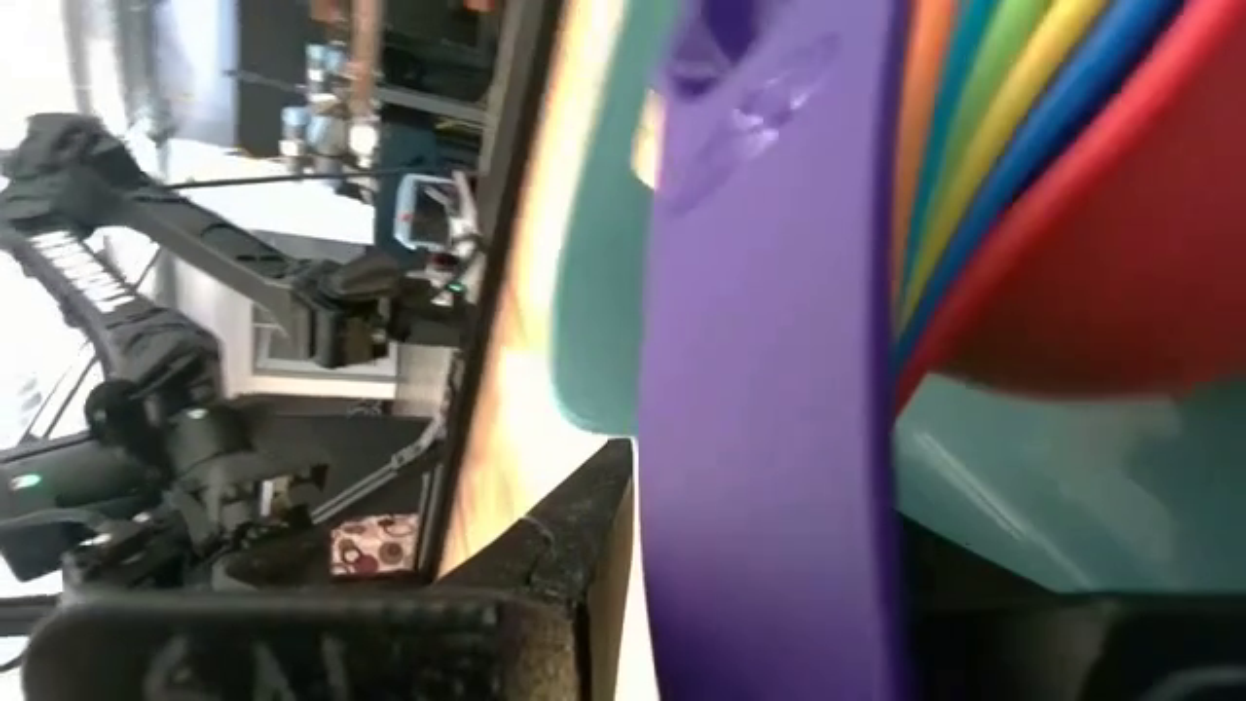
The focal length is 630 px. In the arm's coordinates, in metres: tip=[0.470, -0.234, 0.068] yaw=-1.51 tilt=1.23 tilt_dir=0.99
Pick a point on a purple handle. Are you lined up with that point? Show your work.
Purple handle: pixel (768, 516)
Going straight down, the gripper lands at: (971, 467)
Offset right in the image ~ 0.047 m, ignoring height (the point only appears left of the landing spot because of the viewpoint)
Offset up in the image ~ -0.009 m
Image right, in the arm's axes = (cos(yaw), sin(yaw)) = (cos(-1.51), sin(-1.51)) = (0.061, -0.998)
Image up, in the arm's axes = (-sin(yaw), cos(yaw)) = (0.998, 0.061)
Move = offset right * image right + offset up * image up = 0.047 * (0.061, -0.998) + (-0.009) * (0.998, 0.061) = (-0.006, -0.047) m
Target = tip + move = (0.470, -0.234) + (-0.006, -0.047) = (0.464, -0.281) m
Distance to move = sqrt((-0.006)**2 + (-0.047)**2) = 0.047 m
Lined up (within 0.02 m)? 0.047 >= 0.02, so no
